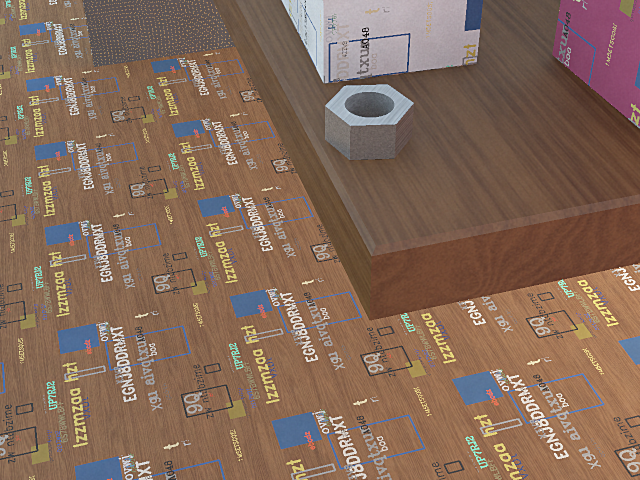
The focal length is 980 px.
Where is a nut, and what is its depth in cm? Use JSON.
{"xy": [365, 131], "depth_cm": 31.7}
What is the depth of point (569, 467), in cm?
135.5
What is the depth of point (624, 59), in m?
0.336
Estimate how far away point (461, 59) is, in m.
0.371
